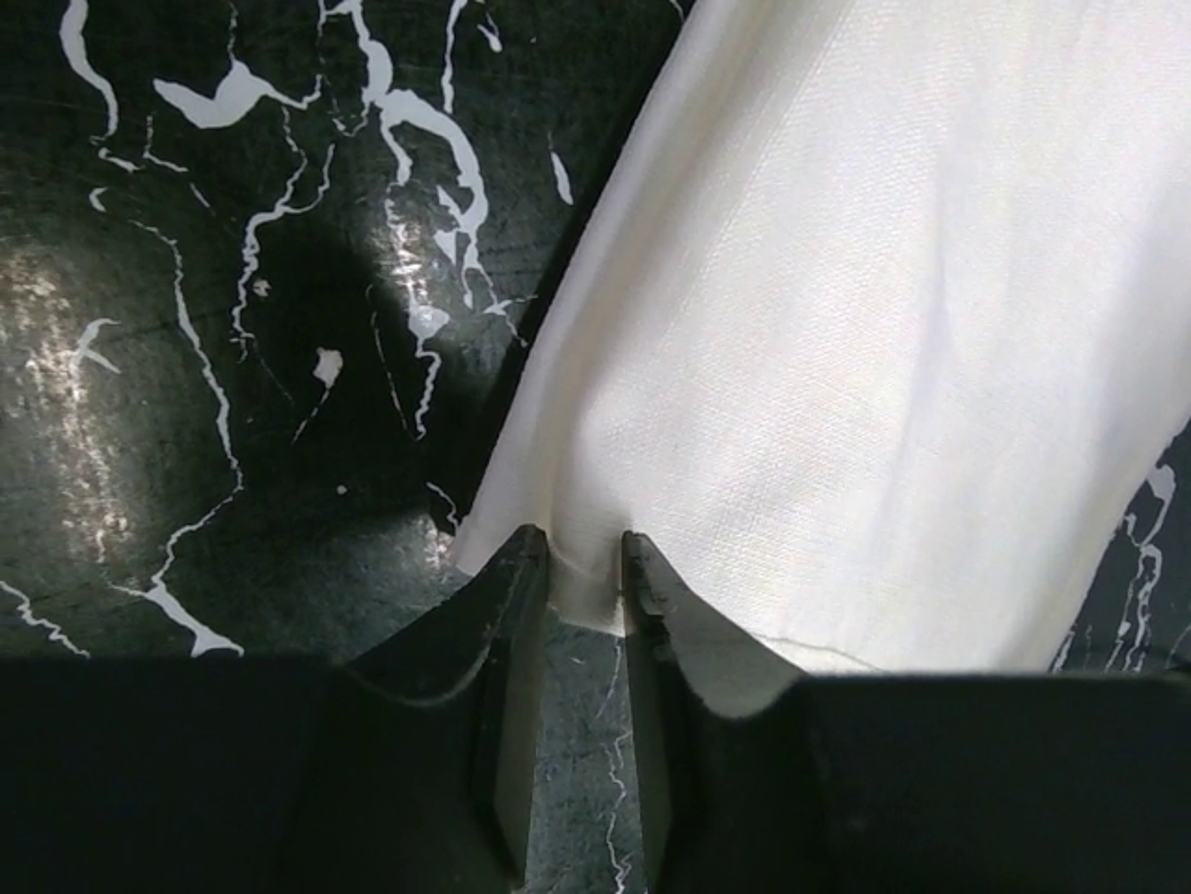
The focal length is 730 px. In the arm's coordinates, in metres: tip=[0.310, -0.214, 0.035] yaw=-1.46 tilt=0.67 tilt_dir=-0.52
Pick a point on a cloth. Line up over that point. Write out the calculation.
Cloth: pixel (862, 352)
Spot straight below the gripper: (553, 512)
Offset right in the image ≈ 0.085 m
Offset up in the image ≈ 0.031 m
Image right, in the arm's axes = (cos(yaw), sin(yaw)) = (cos(-1.46), sin(-1.46)) = (0.111, -0.994)
Image up, in the arm's axes = (-sin(yaw), cos(yaw)) = (0.994, 0.111)
Move = offset right × image right + offset up × image up = 0.085 × (0.111, -0.994) + 0.031 × (0.994, 0.111) = (0.040, -0.081) m
Goal = tip + move = (0.310, -0.214) + (0.040, -0.081) = (0.350, -0.295) m
Distance to move = √(0.040² + (-0.081)²) = 0.090 m
Lined up to begin with (within 0.02 m)? 0.090 ≥ 0.02, so no
